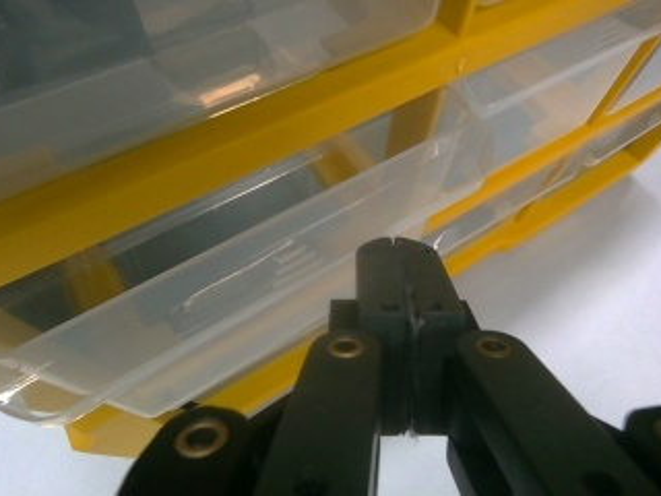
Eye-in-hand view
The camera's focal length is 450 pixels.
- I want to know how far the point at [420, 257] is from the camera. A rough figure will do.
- 4 inches, roughly.
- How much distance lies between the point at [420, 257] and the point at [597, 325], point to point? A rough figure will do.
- Around 10 inches, point to point.
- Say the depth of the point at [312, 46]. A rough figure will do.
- About 4 inches from the camera.
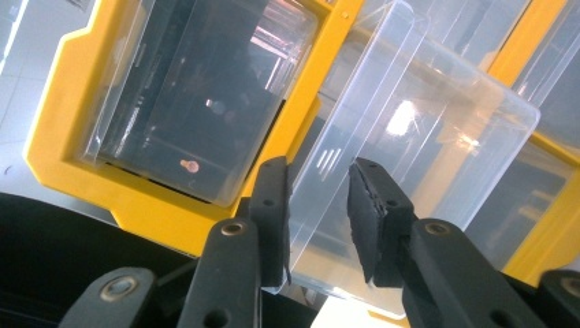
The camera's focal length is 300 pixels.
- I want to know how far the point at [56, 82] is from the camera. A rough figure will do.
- 5 inches, roughly.
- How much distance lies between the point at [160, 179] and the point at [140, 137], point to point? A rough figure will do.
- Around 1 inch, point to point.
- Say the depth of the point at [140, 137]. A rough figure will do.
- About 6 inches from the camera.
